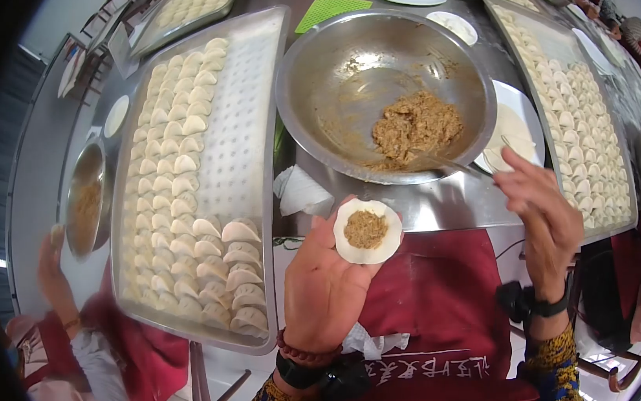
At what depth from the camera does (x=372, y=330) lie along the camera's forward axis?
306 millimetres

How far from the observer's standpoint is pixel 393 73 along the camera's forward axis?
350mm

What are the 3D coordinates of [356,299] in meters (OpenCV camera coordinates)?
(0.034, 0.096, 0.217)

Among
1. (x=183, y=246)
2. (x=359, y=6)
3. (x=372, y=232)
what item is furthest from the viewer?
(x=359, y=6)

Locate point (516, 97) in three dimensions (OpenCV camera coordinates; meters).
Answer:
(0.345, -0.193, 0.298)

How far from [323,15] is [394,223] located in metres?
0.443

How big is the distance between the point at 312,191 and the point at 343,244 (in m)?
0.100

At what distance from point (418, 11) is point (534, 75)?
288 mm

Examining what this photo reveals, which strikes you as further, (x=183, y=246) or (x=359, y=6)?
(x=359, y=6)

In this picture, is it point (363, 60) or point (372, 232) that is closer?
point (372, 232)

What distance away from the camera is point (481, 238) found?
1.256ft

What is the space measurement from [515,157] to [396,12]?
28.2 centimetres

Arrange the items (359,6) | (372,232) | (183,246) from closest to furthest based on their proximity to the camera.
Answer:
1. (372,232)
2. (183,246)
3. (359,6)

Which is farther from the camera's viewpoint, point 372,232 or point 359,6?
point 359,6

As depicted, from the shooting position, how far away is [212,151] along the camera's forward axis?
37.3 centimetres

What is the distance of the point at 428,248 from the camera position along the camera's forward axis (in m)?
0.402

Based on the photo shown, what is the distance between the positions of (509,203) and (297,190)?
24.7 centimetres

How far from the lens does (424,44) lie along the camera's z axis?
0.301 meters

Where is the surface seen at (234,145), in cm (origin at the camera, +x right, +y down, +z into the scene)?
(-14.0, -8.7, 36.4)

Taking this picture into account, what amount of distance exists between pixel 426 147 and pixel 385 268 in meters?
0.209

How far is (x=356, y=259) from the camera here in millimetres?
239

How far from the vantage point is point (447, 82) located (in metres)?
0.312

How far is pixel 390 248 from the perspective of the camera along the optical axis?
23.0cm
